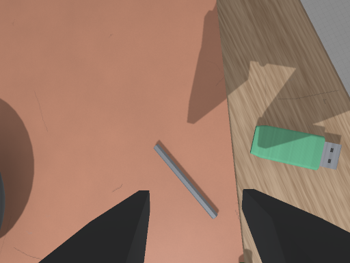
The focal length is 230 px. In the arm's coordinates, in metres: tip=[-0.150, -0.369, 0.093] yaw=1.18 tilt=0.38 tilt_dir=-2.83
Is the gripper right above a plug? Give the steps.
Plug: at (294, 148)
Where the gripper would land: (206, 182)
Error right in the image ≈ 0.051 m
Error up in the image ≈ 0.022 m
Image right, in the arm's axes = (cos(yaw), sin(yaw)) = (cos(1.18), sin(1.18)) = (0.381, 0.925)
Image up, in the arm's axes = (-sin(yaw), cos(yaw)) = (-0.925, 0.381)
Move = error right × image right + error up × image up = 0.051 × (0.381, 0.925) + 0.022 × (-0.925, 0.381) = (-0.001, 0.056) m
New position = tip + move = (-0.150, -0.369) + (-0.001, 0.056) = (-0.151, -0.313) m
Length of the move = √((-0.001)² + 0.056²) = 0.056 m
Lined up (within 0.02 m)? 0.056 ≥ 0.02, so no
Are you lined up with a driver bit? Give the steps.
Driver bit: at (185, 181)
Where the gripper would land: (206, 182)
Error right in the image ≈ -0.012 m
Error up in the image ≈ 0.001 m
Image right, in the arm's axes = (cos(yaw), sin(yaw)) = (cos(1.18), sin(1.18)) = (0.381, 0.925)
Image up, in the arm's axes = (-sin(yaw), cos(yaw)) = (-0.925, 0.381)
Move = error right × image right + error up × image up = -0.012 × (0.381, 0.925) + 0.001 × (-0.925, 0.381) = (-0.005, -0.011) m
New position = tip + move = (-0.150, -0.369) + (-0.005, -0.011) = (-0.155, -0.380) m
Length of the move = √((-0.005)² + (-0.011)²) = 0.012 m
Lined up (within 0.02 m)? 0.012 < 0.02, so yes
